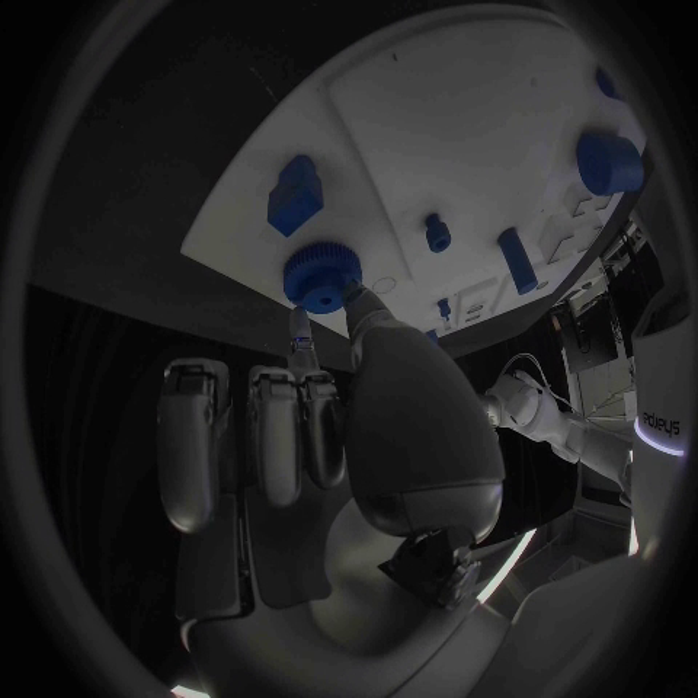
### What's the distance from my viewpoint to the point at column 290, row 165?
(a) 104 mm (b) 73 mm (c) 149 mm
b

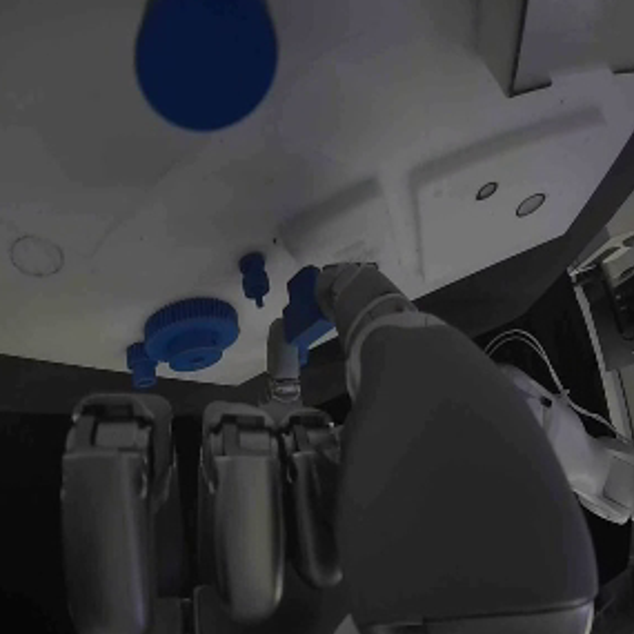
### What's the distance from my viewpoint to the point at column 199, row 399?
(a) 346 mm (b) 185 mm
a

